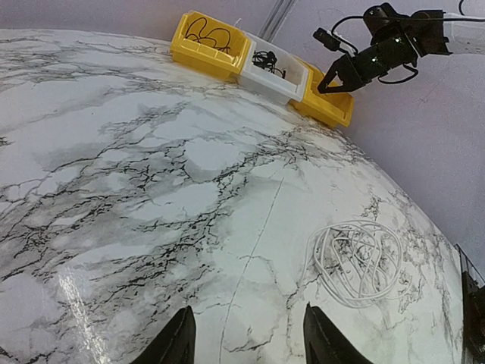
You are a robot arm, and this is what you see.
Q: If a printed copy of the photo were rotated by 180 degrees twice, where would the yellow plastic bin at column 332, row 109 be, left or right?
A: right
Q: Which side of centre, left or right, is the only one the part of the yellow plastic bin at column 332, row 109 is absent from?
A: left
